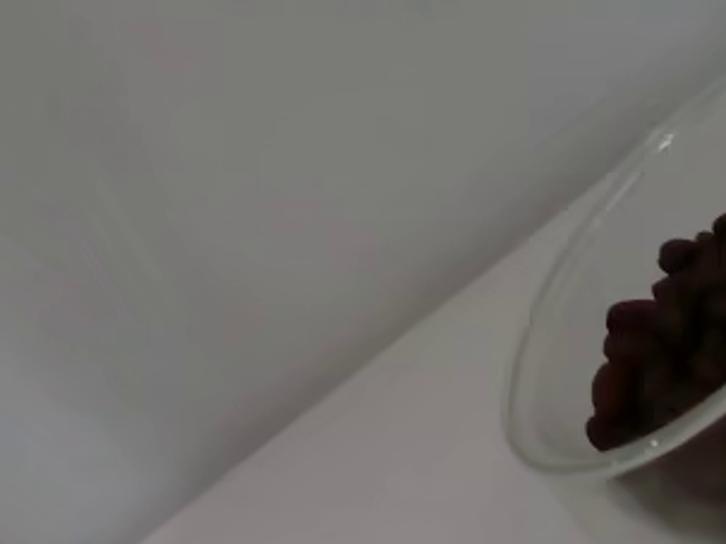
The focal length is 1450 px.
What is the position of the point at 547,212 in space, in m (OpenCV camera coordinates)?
(0.069, -0.022, 0.538)

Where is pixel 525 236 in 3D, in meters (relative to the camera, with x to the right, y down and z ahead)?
(0.062, -0.014, 0.547)

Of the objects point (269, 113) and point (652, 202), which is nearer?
point (652, 202)

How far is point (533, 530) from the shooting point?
0.386m

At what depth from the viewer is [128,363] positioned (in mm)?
618

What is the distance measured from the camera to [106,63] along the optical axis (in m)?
0.519

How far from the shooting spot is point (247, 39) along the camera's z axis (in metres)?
0.505

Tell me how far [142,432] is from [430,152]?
0.206 meters

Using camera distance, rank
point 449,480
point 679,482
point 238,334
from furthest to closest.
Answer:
point 238,334
point 449,480
point 679,482

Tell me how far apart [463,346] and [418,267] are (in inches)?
2.56

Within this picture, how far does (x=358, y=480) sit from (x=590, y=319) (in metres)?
0.261

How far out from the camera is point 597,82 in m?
0.498

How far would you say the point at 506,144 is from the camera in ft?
1.707

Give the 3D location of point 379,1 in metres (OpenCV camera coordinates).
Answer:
(0.006, -0.091, 0.489)

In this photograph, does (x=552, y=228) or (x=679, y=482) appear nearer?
(x=679, y=482)

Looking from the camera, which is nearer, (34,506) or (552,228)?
(552,228)

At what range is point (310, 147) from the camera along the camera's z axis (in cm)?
53.1

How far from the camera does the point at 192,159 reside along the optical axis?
1.780 feet

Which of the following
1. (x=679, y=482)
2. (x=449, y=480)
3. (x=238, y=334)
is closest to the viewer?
(x=679, y=482)

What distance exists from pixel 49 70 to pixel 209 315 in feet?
0.405

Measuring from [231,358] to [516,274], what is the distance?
151mm

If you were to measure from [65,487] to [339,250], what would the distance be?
8.00 inches

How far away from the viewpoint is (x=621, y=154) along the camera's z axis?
0.515 meters
